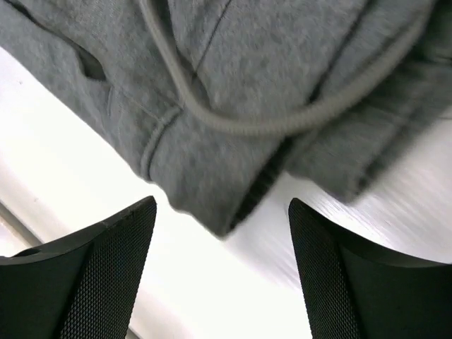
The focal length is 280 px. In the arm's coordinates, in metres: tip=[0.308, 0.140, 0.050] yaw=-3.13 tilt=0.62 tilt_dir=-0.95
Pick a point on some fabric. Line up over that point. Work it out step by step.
Fabric: at (261, 58)
Spot straight below the gripper: (244, 177)
Offset right in the image: about 0.026 m
Offset up in the image: about 0.073 m
Image right, in the arm's axes = (cos(yaw), sin(yaw)) = (cos(-3.13), sin(-3.13)) = (-1.000, -0.012)
Image up, in the arm's axes = (-sin(yaw), cos(yaw)) = (0.012, -1.000)
Move = offset right * image right + offset up * image up = 0.026 * (-1.000, -0.012) + 0.073 * (0.012, -1.000) = (-0.025, -0.073) m
Target = tip + move = (0.308, 0.140) + (-0.025, -0.073) = (0.283, 0.067) m
Length of the move = sqrt((-0.025)^2 + (-0.073)^2) = 0.077 m
Lined up before the move (within 0.02 m)? 0.077 >= 0.02, so no
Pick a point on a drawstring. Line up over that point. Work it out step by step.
Drawstring: at (322, 111)
Spot straight below the gripper: (244, 177)
Offset right in the image: about 0.049 m
Offset up in the image: about 0.056 m
Image right, in the arm's axes = (cos(yaw), sin(yaw)) = (cos(-3.13), sin(-3.13)) = (-1.000, -0.012)
Image up, in the arm's axes = (-sin(yaw), cos(yaw)) = (0.012, -1.000)
Move = offset right * image right + offset up * image up = 0.049 * (-1.000, -0.012) + 0.056 * (0.012, -1.000) = (-0.048, -0.057) m
Target = tip + move = (0.308, 0.140) + (-0.048, -0.057) = (0.260, 0.083) m
Length of the move = sqrt((-0.048)^2 + (-0.057)^2) = 0.075 m
Lined up before the move (within 0.02 m)? 0.075 >= 0.02, so no
